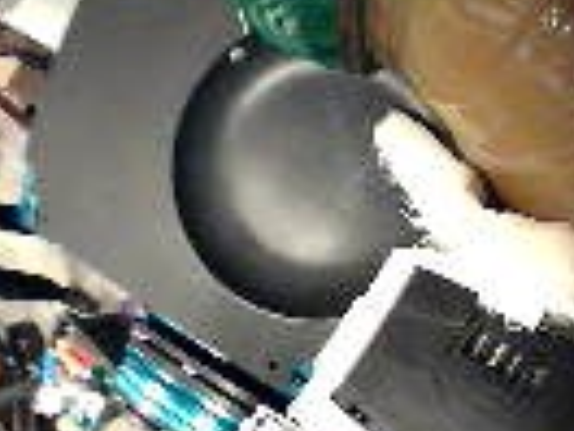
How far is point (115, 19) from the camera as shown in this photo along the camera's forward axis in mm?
451

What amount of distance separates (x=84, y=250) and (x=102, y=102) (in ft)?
0.702

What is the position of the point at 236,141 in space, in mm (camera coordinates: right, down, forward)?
(-50, -77, 346)

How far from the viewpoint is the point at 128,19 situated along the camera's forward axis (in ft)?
1.440

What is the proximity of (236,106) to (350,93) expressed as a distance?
11.2 centimetres

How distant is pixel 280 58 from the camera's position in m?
0.327

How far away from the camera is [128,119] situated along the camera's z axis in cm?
41.1

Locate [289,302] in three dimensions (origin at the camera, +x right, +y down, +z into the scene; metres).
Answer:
(0.003, 0.071, 0.269)

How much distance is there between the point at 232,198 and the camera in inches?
13.25

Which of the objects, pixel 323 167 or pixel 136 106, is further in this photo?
pixel 136 106

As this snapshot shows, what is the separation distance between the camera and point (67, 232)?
43.7 centimetres

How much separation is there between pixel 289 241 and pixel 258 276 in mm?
45

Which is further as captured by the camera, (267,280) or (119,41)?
(119,41)

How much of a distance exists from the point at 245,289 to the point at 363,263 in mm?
104

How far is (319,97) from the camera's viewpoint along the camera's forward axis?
12.67 inches

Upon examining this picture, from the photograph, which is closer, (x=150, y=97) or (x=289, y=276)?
(x=289, y=276)

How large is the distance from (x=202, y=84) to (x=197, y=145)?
60 millimetres

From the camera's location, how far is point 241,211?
33.3 cm

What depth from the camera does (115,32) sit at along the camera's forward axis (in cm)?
44.5

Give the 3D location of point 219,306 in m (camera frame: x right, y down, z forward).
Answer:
(-0.071, 0.095, 0.338)

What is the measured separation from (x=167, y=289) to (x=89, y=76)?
358 millimetres
